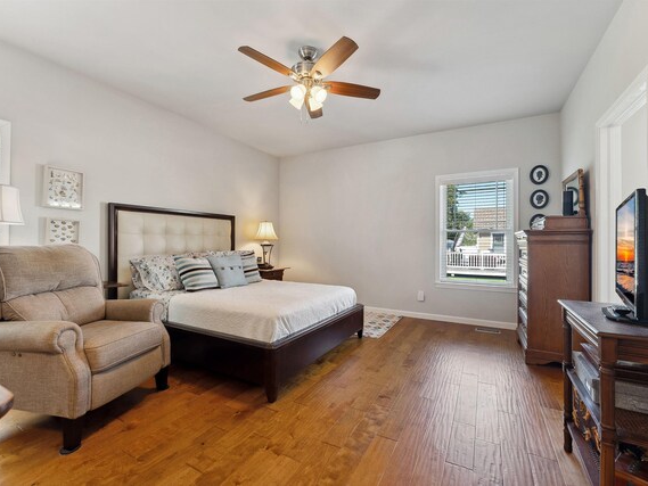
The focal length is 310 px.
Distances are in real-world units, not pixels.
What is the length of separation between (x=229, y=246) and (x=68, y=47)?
8.82ft

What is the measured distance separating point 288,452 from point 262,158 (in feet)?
14.5

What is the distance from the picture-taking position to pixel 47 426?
191 cm

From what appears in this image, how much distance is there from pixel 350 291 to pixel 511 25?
2.61 m

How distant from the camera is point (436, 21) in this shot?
2.15 meters

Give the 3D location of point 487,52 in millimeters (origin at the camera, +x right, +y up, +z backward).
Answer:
(1331, 1546, -2515)

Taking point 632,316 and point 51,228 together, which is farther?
point 51,228

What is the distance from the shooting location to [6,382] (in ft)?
5.64

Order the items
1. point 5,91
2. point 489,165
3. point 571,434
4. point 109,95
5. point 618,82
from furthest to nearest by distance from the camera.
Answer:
point 489,165
point 109,95
point 5,91
point 618,82
point 571,434

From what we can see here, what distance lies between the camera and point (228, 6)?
2030 millimetres

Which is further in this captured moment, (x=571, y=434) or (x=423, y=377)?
(x=423, y=377)

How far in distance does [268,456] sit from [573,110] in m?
3.99

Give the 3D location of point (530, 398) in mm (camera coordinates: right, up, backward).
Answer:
(1498, -1136, -2252)

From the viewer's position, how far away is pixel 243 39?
235 cm

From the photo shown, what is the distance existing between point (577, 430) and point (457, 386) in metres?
0.89

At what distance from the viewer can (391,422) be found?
1966 millimetres

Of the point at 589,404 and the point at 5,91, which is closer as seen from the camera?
the point at 589,404

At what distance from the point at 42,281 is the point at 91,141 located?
61.3 inches

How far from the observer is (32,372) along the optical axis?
1693 mm

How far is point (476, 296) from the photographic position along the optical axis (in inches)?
162

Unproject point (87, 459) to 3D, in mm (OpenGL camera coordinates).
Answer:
(-1252, -1142, -1618)

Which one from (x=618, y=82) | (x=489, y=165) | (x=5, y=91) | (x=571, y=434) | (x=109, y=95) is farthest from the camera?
(x=489, y=165)

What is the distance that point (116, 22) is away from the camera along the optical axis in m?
2.18
